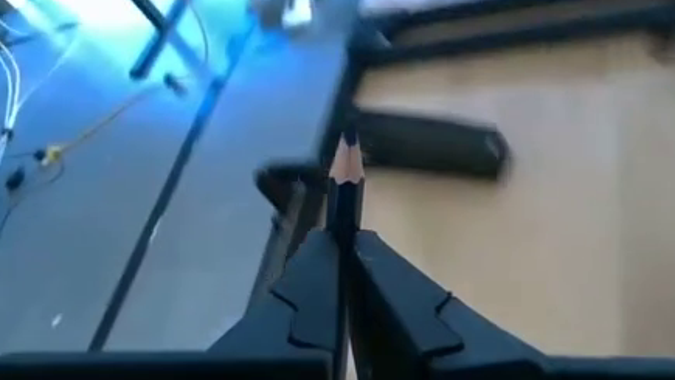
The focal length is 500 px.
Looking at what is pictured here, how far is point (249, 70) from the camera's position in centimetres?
229.7

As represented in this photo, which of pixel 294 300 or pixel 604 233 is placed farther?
pixel 604 233

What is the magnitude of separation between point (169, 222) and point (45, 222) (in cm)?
78.2

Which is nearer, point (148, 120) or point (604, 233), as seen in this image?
point (604, 233)

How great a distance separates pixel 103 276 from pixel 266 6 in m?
1.504

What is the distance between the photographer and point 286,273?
0.270 feet

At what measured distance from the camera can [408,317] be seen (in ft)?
0.225

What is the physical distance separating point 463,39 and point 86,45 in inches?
131.98

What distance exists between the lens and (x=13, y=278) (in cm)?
210.7

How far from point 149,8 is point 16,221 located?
1344 millimetres

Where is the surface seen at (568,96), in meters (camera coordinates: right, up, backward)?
(0.198, 0.080, -0.441)

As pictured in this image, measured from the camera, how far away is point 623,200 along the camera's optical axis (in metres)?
0.375

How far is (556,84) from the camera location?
17.84 inches

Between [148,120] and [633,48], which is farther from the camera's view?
[148,120]

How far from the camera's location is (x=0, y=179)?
8.778 feet

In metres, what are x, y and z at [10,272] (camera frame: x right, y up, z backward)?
(-1.463, -0.369, -2.148)

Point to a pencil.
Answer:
(345,171)

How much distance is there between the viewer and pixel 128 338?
1.684 meters
